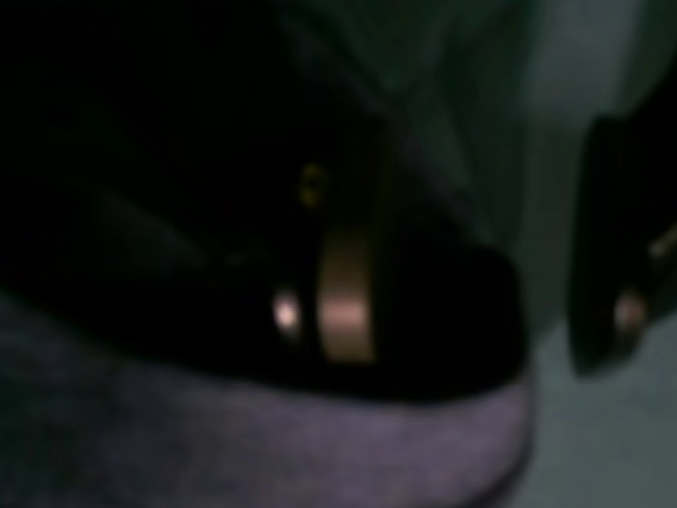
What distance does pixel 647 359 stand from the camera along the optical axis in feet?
0.453

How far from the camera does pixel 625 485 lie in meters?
0.136

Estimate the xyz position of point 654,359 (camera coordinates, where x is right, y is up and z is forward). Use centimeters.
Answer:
(7.6, -2.6, 13.8)

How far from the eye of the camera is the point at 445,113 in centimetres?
14.2

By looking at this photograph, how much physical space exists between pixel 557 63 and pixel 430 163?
0.041 metres

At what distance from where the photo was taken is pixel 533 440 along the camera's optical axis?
0.135 meters

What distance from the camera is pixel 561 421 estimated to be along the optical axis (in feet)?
0.448

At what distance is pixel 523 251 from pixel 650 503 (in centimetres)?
6.9

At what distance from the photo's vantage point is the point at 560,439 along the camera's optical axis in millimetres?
136

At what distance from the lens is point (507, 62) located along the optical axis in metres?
0.143

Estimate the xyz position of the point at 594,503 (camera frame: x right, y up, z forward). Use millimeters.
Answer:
(59, -60, 135)

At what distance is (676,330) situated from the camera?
0.455ft

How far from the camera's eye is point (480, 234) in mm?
139

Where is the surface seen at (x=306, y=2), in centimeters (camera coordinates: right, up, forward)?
(-0.7, 5.5, 14.4)
